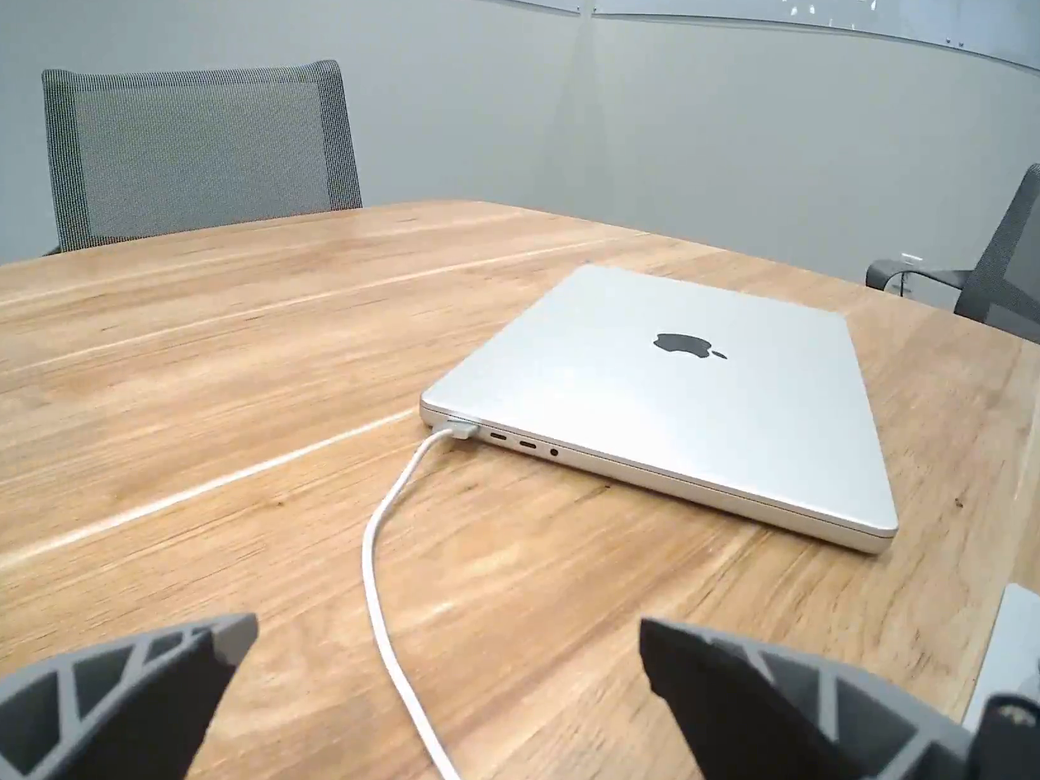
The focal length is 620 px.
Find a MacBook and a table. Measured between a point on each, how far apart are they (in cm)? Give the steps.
MacBook: at (677, 386), depth ~ 33.2 cm
Table: at (82, 454), depth ~ 28.3 cm
Difference across the image ~ 30.2 cm
Depth difference = 33.2 - 28.3 = 4.9 cm
Straight-line distance = sqrt(difference across the image**2 + depth difference**2) = sqrt(30.2**2 + 4.9**2) = 30.6 cm
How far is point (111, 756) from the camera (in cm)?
6.9
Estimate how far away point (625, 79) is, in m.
2.394
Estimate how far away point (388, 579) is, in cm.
22.2
